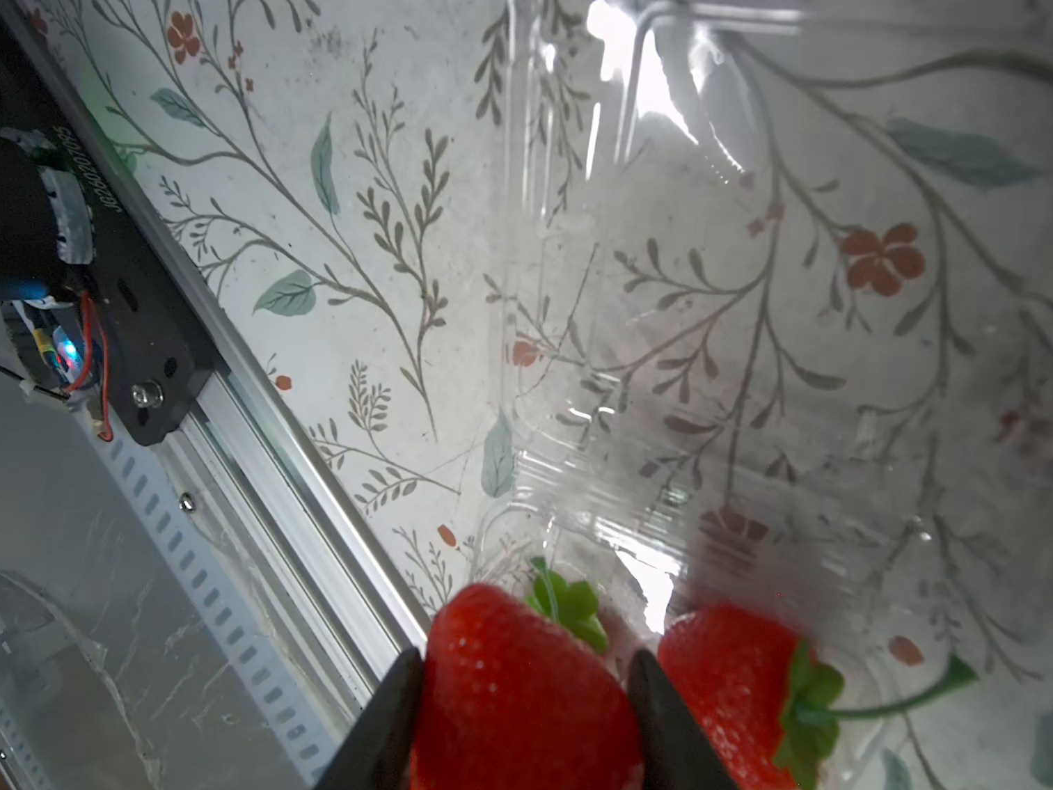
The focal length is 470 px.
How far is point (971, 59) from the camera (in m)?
0.09
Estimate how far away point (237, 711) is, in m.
0.25
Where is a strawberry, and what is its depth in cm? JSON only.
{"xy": [527, 746], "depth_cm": 7.0}
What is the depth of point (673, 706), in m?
0.08
